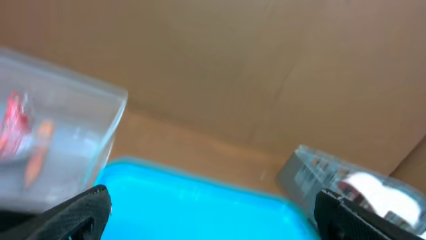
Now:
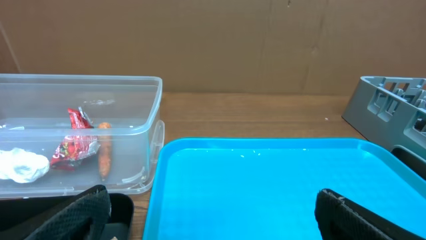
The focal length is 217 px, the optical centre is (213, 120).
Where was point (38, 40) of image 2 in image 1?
out of view
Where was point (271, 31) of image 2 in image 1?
[237, 86]
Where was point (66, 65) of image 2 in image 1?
[21, 44]
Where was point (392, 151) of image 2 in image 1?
[305, 220]
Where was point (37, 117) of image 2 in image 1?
out of view
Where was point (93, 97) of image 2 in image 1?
[43, 93]
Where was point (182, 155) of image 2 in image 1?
[122, 180]
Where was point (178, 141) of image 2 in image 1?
[121, 165]
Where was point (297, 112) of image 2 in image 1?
[239, 164]
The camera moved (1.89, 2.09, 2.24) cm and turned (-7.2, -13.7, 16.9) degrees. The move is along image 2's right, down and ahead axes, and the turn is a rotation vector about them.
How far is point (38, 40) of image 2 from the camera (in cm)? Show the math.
In image 1: out of view, so can't triangulate
Depth by eye ≈ 52.5 cm
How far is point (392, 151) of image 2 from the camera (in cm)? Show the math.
In image 1: (305, 220)
Lens distortion: small
Without the rotation = (305, 220) rotated by (7.2, 13.7, -16.9) degrees = (394, 160)
Parallax in y = 160 − 151 = 9 px, too small to triangulate
Depth by eye ≈ 39.5 cm
